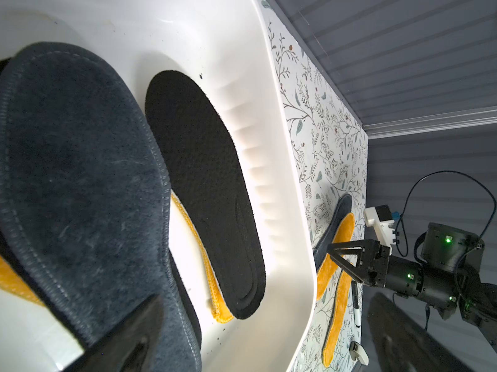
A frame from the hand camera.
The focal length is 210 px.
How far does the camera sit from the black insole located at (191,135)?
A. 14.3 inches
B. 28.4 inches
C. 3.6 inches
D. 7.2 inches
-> D
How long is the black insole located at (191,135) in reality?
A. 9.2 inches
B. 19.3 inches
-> A
